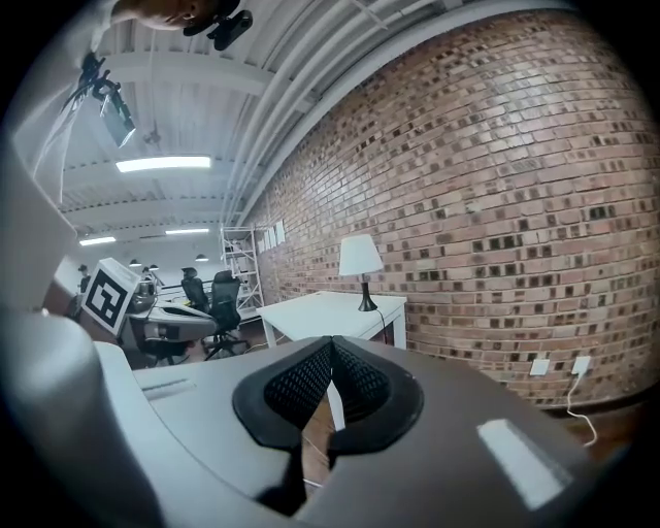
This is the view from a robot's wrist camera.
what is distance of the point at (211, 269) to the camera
From where the picture was taken, the point at (211, 269) is about 4714 millimetres away.

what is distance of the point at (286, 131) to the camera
From where the picture was taken, the point at (286, 131) is about 1698 millimetres away.

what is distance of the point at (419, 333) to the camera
From where the picture was taken, the point at (419, 333) is about 789 millimetres away.

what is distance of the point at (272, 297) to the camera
From where the picture was taken, the point at (272, 297) is about 2518 millimetres away.

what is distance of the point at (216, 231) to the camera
From where the picture was taken, the point at (216, 231) is about 4859 millimetres away.

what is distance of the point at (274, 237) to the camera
From where the picture was taken, the point at (274, 237) is about 2154 millimetres away.

